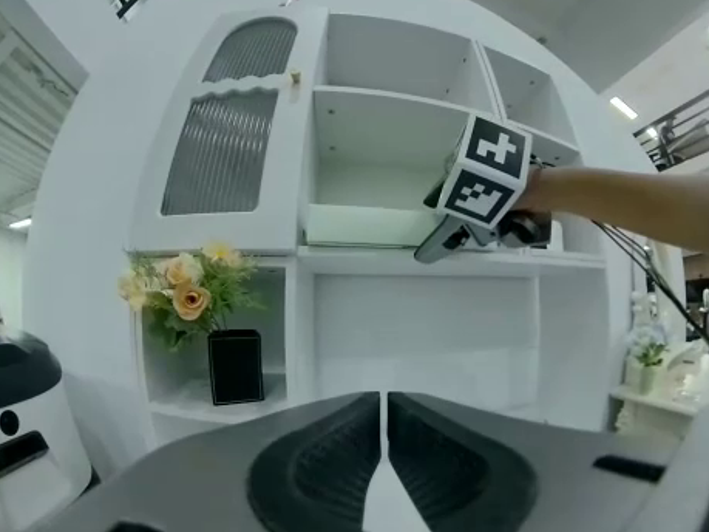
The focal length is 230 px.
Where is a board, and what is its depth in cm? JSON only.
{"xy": [354, 225], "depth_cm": 33.6}
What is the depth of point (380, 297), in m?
0.595
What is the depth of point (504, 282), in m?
0.660
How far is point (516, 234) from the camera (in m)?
0.260
